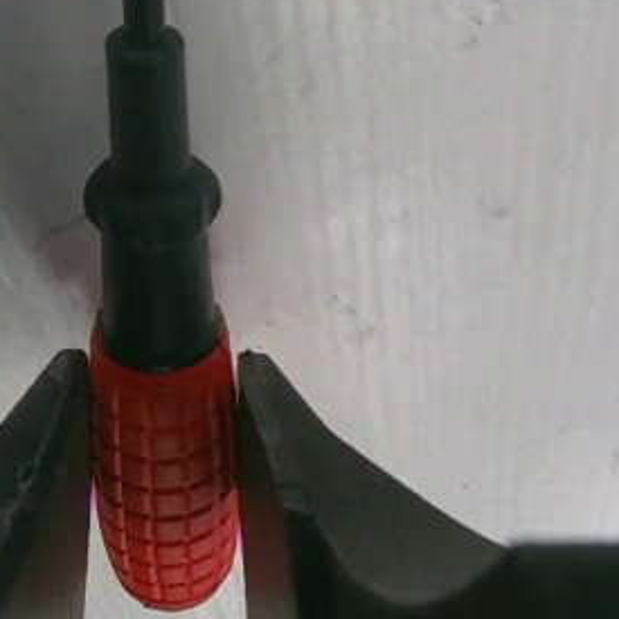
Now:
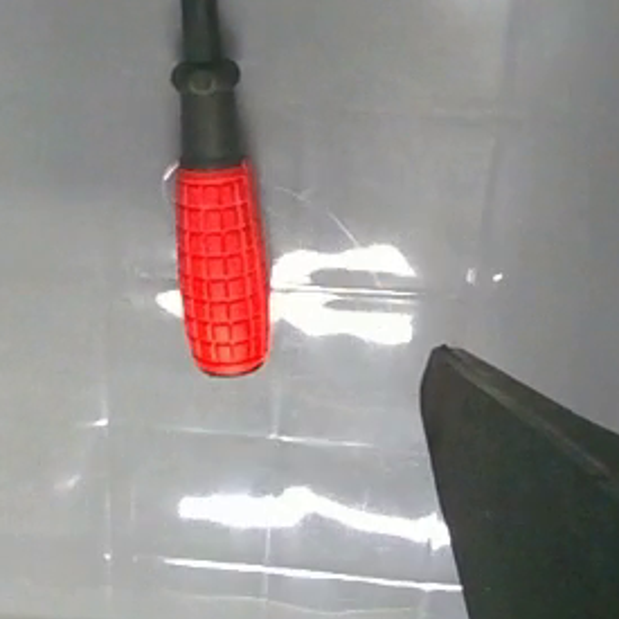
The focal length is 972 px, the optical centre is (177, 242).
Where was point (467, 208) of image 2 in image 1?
out of view
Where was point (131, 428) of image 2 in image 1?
out of view
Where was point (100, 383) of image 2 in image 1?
out of view
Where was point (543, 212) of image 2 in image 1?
out of view
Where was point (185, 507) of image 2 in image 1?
out of view
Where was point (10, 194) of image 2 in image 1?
out of view
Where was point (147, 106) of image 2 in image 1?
out of view
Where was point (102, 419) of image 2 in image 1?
out of view
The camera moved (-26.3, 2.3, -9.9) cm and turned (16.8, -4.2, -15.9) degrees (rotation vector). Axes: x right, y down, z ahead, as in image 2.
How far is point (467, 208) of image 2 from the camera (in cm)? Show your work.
Match in image 1: out of view, so can't triangulate
Depth by eye: about 25.0 cm
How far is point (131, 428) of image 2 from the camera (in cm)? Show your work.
Match in image 1: out of view, so can't triangulate
Depth by eye: about 29.0 cm
